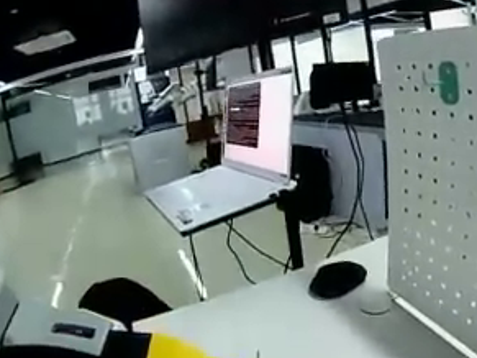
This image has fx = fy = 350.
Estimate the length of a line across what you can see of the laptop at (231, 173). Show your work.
Real size ~ 34.6 cm
Endpoints: (186, 232), (292, 94)
Size in pixels = sqrt((292 - 186)**2 + (232 - 94)**2) = 174 px
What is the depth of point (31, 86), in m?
4.711
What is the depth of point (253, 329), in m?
0.483
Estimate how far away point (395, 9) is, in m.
3.538
